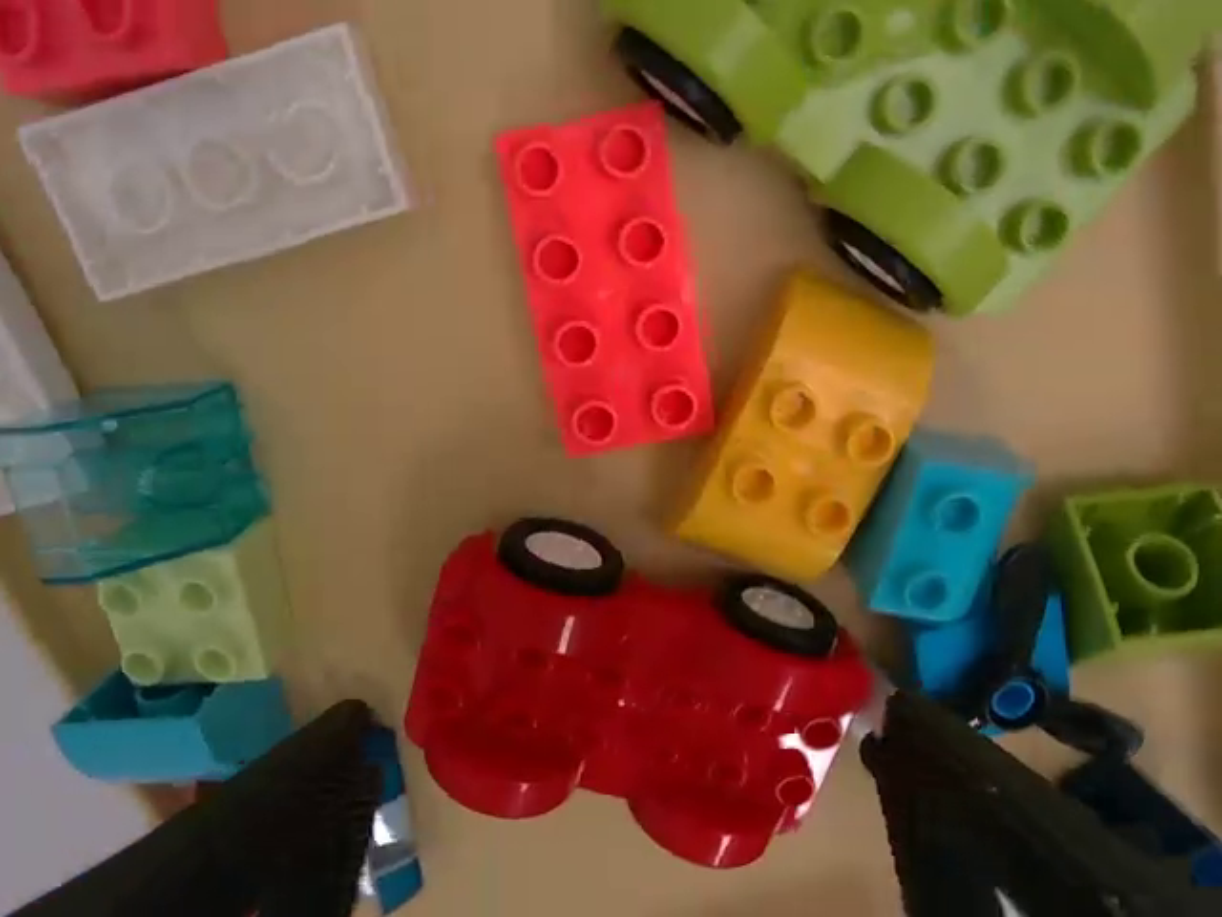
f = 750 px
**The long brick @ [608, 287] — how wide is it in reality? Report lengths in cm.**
About 3.3 cm

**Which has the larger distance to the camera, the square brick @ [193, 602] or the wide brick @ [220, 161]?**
The square brick

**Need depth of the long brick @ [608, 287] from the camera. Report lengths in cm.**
About 14.4 cm

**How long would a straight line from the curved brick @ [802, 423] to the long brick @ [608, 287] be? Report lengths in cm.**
About 4.5 cm

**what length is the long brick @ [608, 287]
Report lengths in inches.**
About 2.4 in

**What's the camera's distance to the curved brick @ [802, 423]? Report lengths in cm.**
About 14.2 cm

